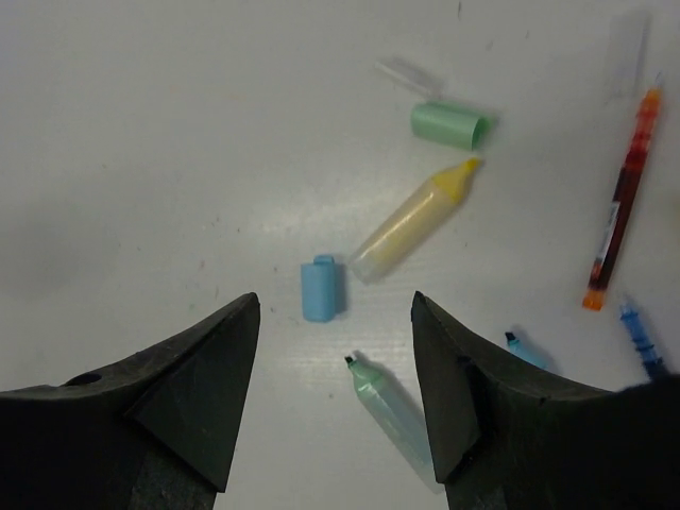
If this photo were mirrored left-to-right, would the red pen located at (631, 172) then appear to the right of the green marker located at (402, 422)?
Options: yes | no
no
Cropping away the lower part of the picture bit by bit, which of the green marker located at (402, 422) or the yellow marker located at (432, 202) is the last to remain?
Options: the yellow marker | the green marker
the yellow marker
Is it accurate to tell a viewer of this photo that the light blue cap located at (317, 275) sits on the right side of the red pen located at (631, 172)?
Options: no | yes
no
